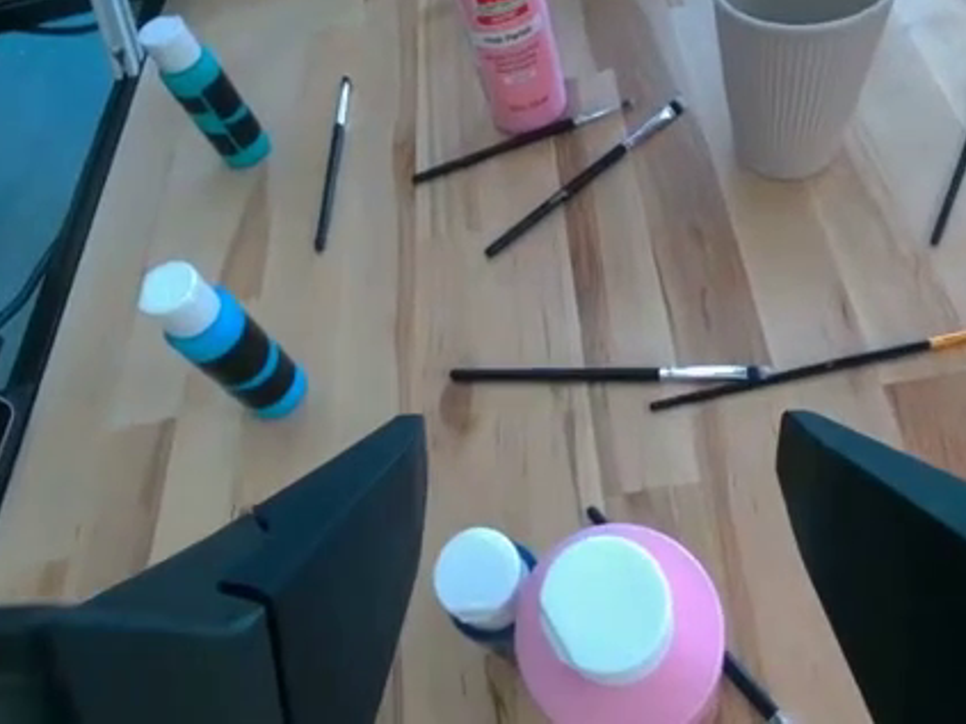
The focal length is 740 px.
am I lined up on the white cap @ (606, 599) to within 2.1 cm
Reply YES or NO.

NO

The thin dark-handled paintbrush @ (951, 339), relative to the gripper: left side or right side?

right

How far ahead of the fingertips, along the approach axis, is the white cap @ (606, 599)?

26 mm

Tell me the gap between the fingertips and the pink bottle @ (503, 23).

334 mm

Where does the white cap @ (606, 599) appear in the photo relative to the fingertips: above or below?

below

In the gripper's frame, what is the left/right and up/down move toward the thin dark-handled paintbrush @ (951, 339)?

right by 174 mm; down by 74 mm

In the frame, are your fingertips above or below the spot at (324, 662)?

above

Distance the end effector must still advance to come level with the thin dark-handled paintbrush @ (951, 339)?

217 mm

